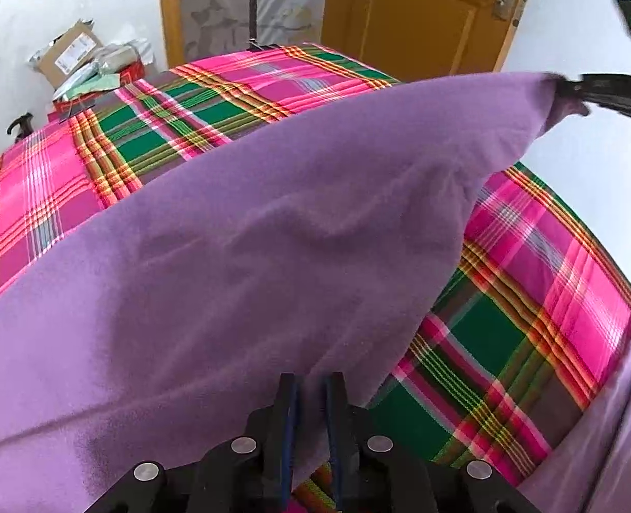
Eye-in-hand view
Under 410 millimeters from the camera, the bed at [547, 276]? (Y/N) Y
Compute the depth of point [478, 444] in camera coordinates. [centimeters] 11.2 centimeters
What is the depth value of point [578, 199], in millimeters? 686 millimeters
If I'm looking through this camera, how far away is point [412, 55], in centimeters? 99.0 centimeters
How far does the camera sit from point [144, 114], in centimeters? 25.5 centimeters
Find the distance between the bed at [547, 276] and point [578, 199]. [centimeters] 81.8 centimeters
